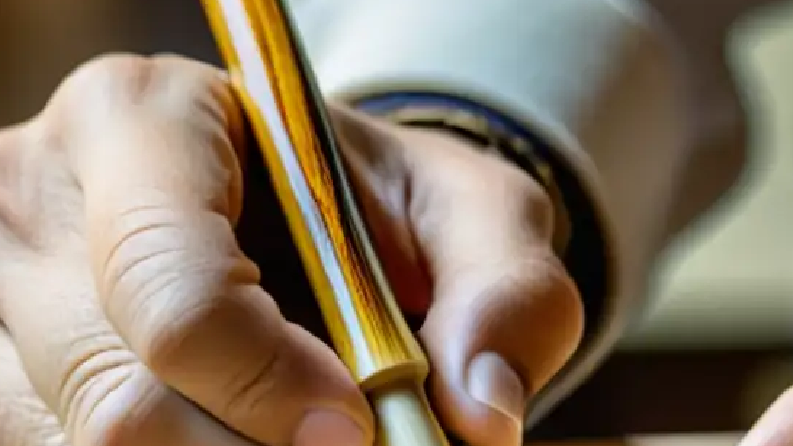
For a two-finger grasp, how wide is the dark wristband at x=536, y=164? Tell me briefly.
About 5.8 centimeters across.
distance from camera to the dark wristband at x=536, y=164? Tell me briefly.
48.4 centimeters or so.
